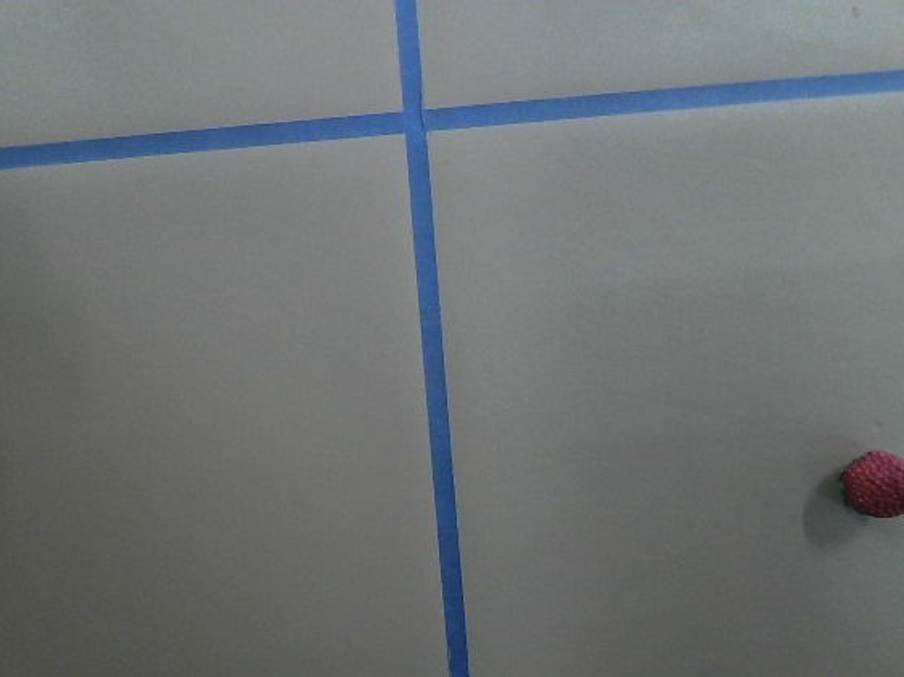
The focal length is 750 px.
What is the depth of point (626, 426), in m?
0.352
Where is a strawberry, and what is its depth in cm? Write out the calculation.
Location: (874, 481)
Endpoints: (871, 451), (871, 516)
Apparent size = 516 − 451 = 65 px
Actual size ≈ 2.9 cm
Distance from the camera = focal length × actual size / apparent size = 750 × 2.9 / 65 = 33.5 cm
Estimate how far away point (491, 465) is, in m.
0.354
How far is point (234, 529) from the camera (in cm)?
35.7
